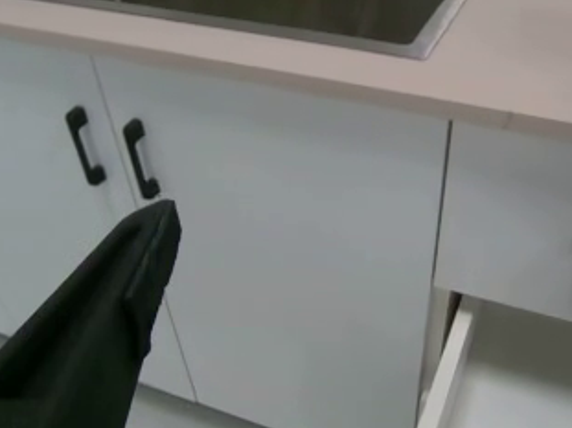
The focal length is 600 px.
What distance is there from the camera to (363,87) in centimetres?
51.9

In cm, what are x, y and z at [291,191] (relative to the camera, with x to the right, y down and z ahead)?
(0.6, -2.3, 64.1)

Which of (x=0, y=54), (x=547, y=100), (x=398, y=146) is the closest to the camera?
(x=547, y=100)

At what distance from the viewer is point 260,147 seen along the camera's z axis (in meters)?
0.624

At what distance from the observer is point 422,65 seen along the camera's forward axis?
0.545 m

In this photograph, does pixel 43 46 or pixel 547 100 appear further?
pixel 43 46

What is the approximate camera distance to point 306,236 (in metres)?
0.669

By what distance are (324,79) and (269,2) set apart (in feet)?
1.654

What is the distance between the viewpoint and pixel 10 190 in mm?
856

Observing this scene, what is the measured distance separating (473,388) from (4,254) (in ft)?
2.335

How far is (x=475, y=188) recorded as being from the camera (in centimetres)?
54.3

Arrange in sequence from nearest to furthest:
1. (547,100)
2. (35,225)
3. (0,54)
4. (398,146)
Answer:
(547,100) < (398,146) < (0,54) < (35,225)

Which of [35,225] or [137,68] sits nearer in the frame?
[137,68]

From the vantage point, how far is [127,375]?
4.18 inches

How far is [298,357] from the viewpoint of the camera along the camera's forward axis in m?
0.809

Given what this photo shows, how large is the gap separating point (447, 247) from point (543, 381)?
272 mm

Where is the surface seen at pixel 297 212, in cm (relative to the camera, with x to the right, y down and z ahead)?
(1.2, -0.2, 65.5)

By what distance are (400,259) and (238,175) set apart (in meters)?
0.194

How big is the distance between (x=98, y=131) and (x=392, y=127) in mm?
347

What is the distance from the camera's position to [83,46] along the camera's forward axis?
0.628 meters

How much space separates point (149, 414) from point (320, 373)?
0.416 metres

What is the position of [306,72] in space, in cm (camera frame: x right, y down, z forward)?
(1.8, -12.3, 54.0)

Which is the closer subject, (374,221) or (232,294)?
(374,221)
